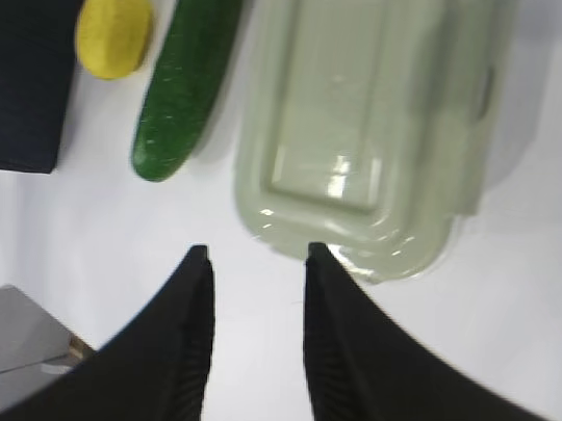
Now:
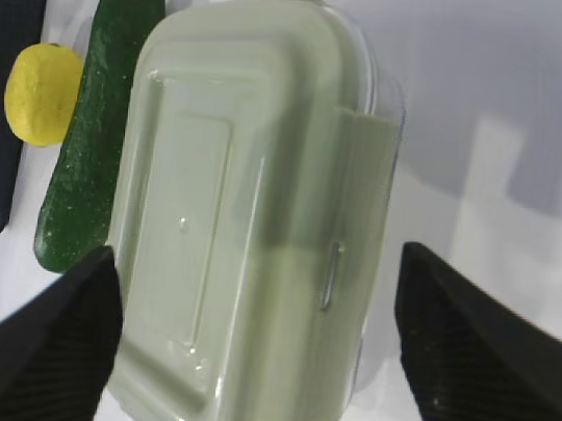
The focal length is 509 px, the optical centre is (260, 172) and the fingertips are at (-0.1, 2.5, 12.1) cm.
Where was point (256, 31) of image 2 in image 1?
out of view
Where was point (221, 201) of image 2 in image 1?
[382, 53]
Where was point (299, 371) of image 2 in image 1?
[460, 169]
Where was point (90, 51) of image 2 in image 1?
out of view
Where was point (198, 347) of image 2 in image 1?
[362, 170]
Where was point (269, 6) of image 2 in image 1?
out of view
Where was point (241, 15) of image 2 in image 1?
out of view
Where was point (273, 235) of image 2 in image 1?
[439, 66]
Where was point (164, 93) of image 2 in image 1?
out of view
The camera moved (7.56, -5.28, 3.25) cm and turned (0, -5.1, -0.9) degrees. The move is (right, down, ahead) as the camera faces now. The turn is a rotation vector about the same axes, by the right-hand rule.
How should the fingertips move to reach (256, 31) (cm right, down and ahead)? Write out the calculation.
Same point in image 1: out of view, so can't triangulate
Depth by eye: about 15.3 cm
Right of the camera = (x - centre x) * depth / focal length = (256 - 260) * 15.3 / 509 = -0.1 cm
Down from the camera = (y - centre y) * depth / focal length = (31 - 172) * 15.3 / 509 = -4.2 cm
Offset = (right, down, depth) - fingertips = (-0.1, -4.2, 15.3) - (-0.1, 2.5, 12.1) = (0.0, -6.7, 3.2) cm
Between the fingers? no
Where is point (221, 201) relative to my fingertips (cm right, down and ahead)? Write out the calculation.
Same point in image 1: (382, 53)
Lens distortion: small
With the camera's turn undone = (382, 53) rotated by (0, 5.1, 0.9) degrees = (433, 52)
Disparity in x = 433 - 221 = 212 px
Pixels from centre = 433 - 260 = 173 px
Depth = (focal length * move right - pixels from centre * move ahead) / disparity = (509 * 7.56 - 173 * 3.25) / 212 = (3848.04 - 562.25) / 212 = 3285.79 / 212 = 15.5 cm
Right of the camera = (x - centre x) * depth / focal length = (221 - 260) * 15.5 / 509 = -1.2 cm
Down from the camera = (y - centre y) * depth / focal length = (201 - 172) * 15.5 / 509 = 0.9 cm
Offset = (right, down, depth) - fingertips = (-1.2, 0.9, 15.5) - (-0.1, 2.5, 12.1) = (-1.1, -1.6, 3.4) cm
Between the fingers? no
